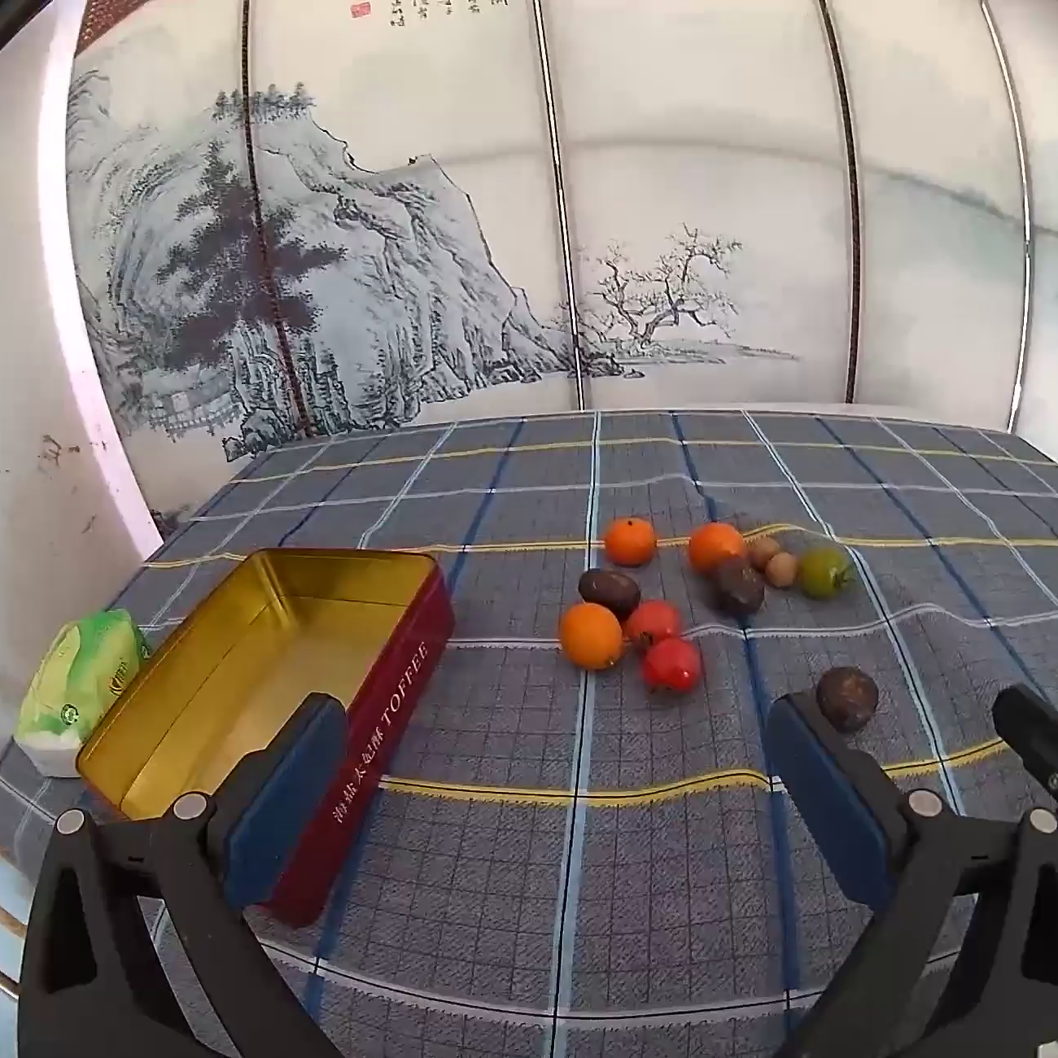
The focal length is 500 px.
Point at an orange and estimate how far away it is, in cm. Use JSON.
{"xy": [590, 633], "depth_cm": 30.2}
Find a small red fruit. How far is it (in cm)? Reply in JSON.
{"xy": [671, 662], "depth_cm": 28.3}
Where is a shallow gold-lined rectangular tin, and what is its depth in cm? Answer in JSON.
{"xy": [291, 626], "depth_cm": 37.6}
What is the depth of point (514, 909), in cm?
18.1
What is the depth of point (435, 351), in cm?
77.7
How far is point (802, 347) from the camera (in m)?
0.757
